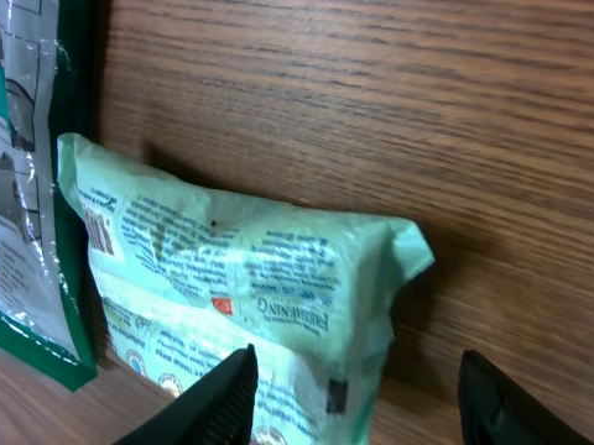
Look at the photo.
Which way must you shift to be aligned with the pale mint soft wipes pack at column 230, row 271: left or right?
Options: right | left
left
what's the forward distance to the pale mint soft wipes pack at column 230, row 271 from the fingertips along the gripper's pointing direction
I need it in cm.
1.8 centimetres
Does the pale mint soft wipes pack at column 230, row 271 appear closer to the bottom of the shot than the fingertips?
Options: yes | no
no
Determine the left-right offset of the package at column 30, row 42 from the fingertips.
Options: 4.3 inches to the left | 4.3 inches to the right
4.3 inches to the left
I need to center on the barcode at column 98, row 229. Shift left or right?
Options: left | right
left
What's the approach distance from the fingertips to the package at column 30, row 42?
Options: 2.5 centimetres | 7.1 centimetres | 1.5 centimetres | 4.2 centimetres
7.1 centimetres
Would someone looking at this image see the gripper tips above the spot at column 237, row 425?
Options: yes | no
yes
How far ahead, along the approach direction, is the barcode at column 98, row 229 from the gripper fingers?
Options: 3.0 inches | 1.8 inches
1.8 inches
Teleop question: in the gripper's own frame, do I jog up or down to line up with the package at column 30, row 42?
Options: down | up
up
